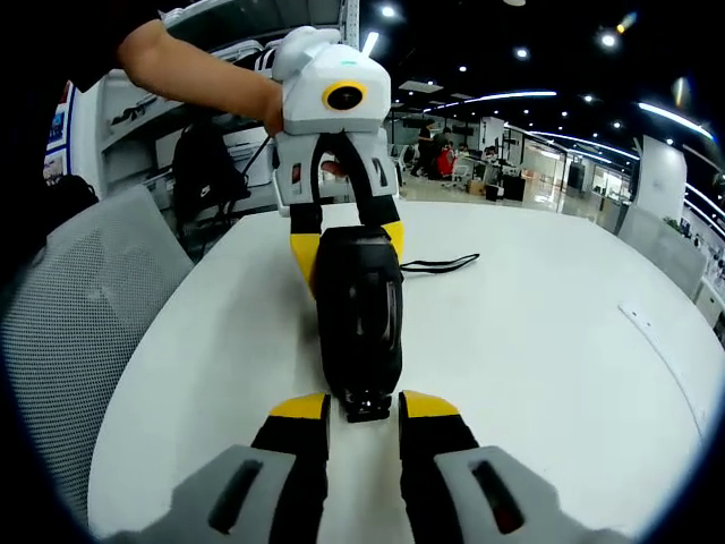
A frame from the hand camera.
What distance separates the case at pixel [357, 300] from the camera? (in mm) Just the number. Answer: 118
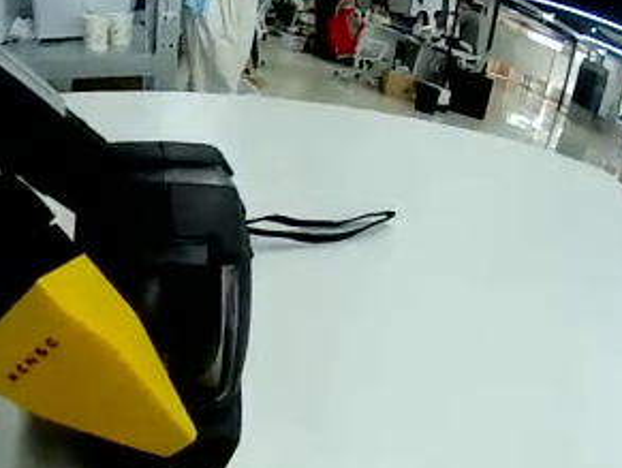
What distance separates the spot at pixel [379, 172] from the camera? (in mm) Just the number. Answer: 399
